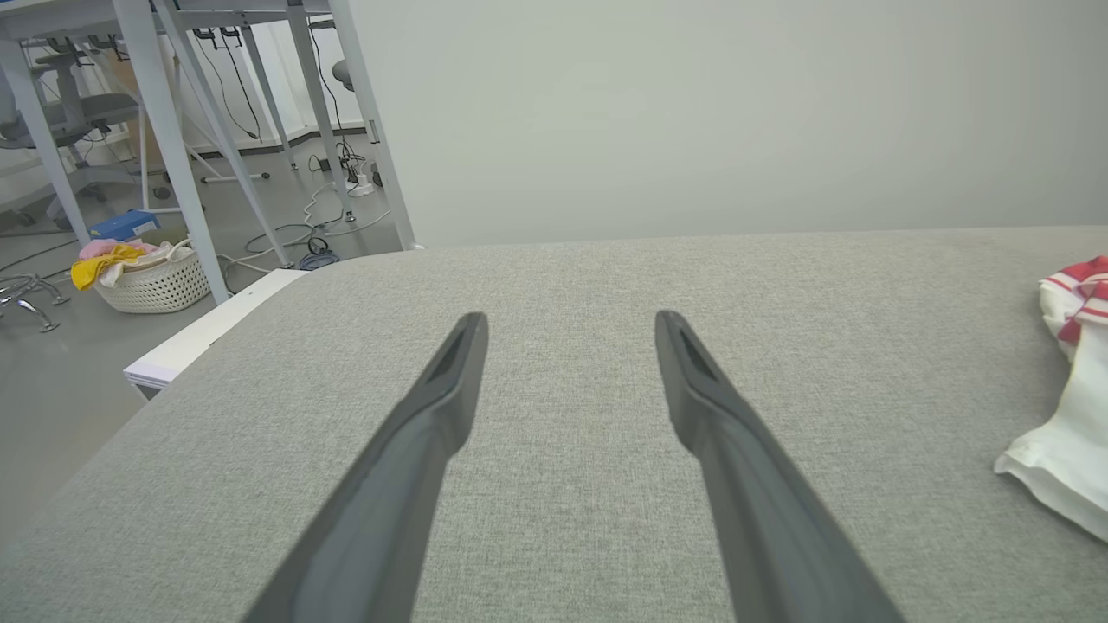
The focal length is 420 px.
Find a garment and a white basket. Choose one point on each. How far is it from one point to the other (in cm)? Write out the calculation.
Garment: at (86, 269), depth ~ 100.2 cm
White basket: at (163, 286), depth ~ 107.1 cm
Difference across the image ~ 15.4 cm
Depth difference = 107.1 - 100.2 = 6.9 cm
Total distance = sqrt(difference across the image**2 + depth difference**2) = sqrt(15.4**2 + 6.9**2) = 16.9 cm
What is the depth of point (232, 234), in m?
1.594
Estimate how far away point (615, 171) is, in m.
0.641
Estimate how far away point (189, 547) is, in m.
0.203
